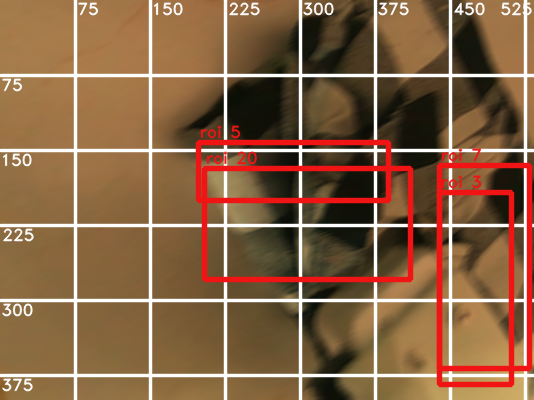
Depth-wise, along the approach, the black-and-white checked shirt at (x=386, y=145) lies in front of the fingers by 155 mm.
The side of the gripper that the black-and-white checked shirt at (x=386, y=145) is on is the right.
